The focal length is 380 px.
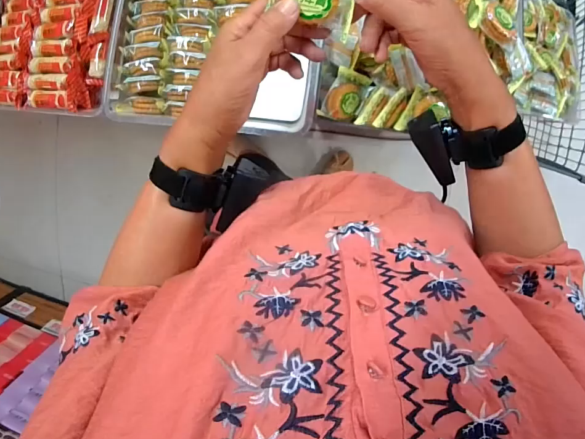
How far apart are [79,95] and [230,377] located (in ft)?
1.606

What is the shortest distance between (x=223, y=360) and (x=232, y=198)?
188mm

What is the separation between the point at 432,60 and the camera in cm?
26.9

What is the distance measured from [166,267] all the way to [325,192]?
0.164m

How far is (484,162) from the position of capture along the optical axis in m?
0.295

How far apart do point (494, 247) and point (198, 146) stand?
28.3 cm

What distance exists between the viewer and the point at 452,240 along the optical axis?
0.297 m

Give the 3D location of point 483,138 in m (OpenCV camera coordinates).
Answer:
(0.159, -0.063, 0.282)

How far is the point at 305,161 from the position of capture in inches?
49.48

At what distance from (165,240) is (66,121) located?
1.370 metres

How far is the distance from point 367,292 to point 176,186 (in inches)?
7.29

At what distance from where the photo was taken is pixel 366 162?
4.339 feet

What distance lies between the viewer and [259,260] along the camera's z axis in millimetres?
281

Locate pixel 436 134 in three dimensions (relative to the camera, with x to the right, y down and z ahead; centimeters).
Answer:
(13.0, -7.3, 31.6)

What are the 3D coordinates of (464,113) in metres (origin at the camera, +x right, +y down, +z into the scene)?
(0.146, -0.086, 0.287)

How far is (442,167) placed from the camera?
0.340m

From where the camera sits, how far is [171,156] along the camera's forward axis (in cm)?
30.9

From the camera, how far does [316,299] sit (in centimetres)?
22.8
